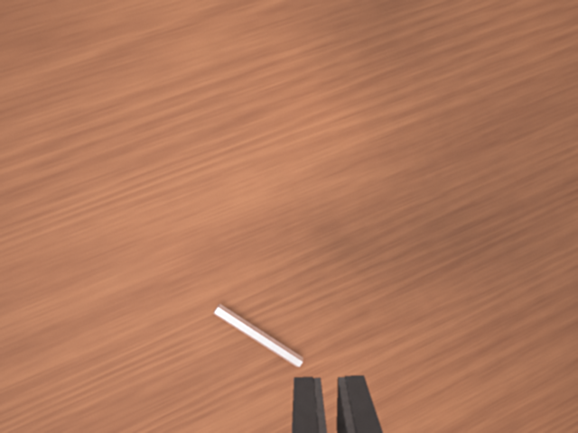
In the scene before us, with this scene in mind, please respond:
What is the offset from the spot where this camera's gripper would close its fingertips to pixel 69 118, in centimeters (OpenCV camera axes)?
(-11.9, -10.3, 7.2)

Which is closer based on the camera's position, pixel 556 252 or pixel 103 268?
pixel 103 268

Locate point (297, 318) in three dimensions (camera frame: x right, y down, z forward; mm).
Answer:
(5, 58, 211)

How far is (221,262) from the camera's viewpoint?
20.1cm

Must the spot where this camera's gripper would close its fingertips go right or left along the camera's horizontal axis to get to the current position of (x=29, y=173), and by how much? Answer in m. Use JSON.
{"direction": "left", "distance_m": 0.137}

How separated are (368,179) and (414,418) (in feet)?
0.490

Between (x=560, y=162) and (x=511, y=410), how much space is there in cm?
16.4

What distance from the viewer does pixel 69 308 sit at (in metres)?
0.187

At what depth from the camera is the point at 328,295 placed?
8.41 inches

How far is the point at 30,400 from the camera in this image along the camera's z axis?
7.32 inches

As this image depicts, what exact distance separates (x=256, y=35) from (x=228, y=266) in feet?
0.407

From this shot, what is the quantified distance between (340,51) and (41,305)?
0.204 m

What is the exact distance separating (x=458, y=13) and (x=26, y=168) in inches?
9.81

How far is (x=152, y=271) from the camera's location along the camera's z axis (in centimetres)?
19.4

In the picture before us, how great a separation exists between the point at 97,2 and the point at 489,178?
0.237 meters

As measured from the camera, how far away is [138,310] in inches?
7.62

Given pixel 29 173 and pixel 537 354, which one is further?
pixel 537 354

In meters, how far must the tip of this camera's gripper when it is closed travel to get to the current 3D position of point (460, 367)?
0.161

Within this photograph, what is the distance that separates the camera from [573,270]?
0.246 meters

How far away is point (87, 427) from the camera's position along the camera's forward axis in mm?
192

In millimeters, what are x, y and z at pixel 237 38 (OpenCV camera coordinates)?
(-27, -94, 196)

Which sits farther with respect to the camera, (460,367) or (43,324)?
(460,367)

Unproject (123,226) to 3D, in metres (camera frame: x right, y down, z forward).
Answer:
(-0.084, 0.005, 0.190)

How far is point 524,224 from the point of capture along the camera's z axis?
237mm

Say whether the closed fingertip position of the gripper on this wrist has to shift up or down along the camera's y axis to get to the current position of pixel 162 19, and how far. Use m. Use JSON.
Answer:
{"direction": "up", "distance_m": 0.155}
